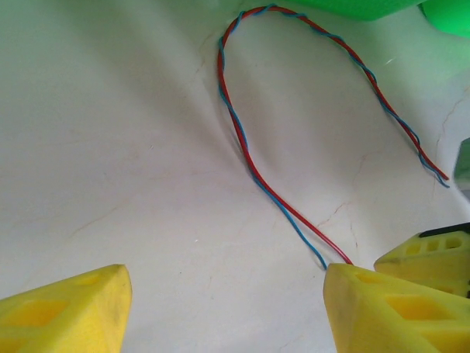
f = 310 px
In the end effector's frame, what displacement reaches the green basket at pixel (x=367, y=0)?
Right 11.3 centimetres, up 8.7 centimetres, forward 20.7 centimetres
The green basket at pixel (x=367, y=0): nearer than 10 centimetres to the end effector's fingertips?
No
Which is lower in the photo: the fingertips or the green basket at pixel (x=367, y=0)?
The fingertips
